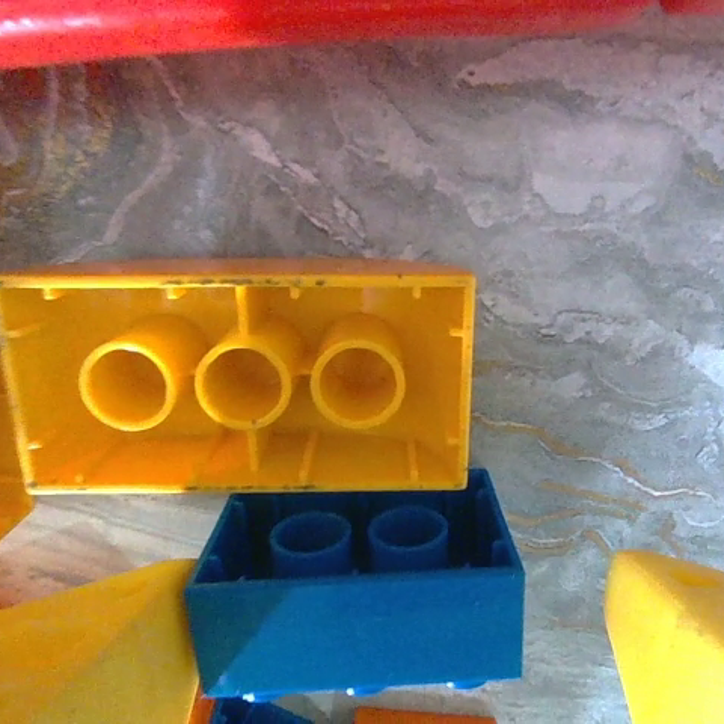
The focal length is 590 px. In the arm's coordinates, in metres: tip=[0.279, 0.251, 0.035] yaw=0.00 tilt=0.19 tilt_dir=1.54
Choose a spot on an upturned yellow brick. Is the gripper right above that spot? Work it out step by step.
Upturned yellow brick: pixel (236, 379)
Going straight down, the gripper lands at: (408, 585)
Error right in the picture ≈ -0.025 m
Error up in the picture ≈ 0.034 m
Picture right, in the arm's axes = (cos(yaw), sin(yaw)) = (cos(0.00), sin(0.00)) = (1.000, 0.000)
Picture up, in the arm's axes = (-sin(yaw), cos(yaw)) = (0.000, 1.000)
Move = error right × picture right + error up × picture up = -0.025 × (1.000, 0.000) + 0.034 × (0.000, 1.000) = (-0.025, 0.034) m
New position = tip + move = (0.279, 0.251) + (-0.025, 0.034) = (0.254, 0.285) m
Length of the move = √((-0.025)² + 0.034²) = 0.042 m
Lined up (within 0.02 m)? 0.042 ≥ 0.02, so no
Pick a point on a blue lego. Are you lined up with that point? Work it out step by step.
Blue lego: pixel (356, 595)
Going straight down, the gripper lands at: (408, 585)
Error right in the picture ≈ -0.008 m
Error up in the picture ≈ 0.007 m
Picture right, in the arm's axes = (cos(yaw), sin(yaw)) = (cos(0.00), sin(0.00)) = (1.000, 0.000)
Picture up, in the arm's axes = (-sin(yaw), cos(yaw)) = (0.000, 1.000)
Move = error right × picture right + error up × picture up = -0.008 × (1.000, 0.000) + 0.007 × (0.000, 1.000) = (-0.008, 0.007) m
New position = tip + move = (0.279, 0.251) + (-0.008, 0.007) = (0.271, 0.258) m
Length of the move = √((-0.008)² + 0.007²) = 0.011 m
Lined up (within 0.02 m)? 0.011 < 0.02, so yes
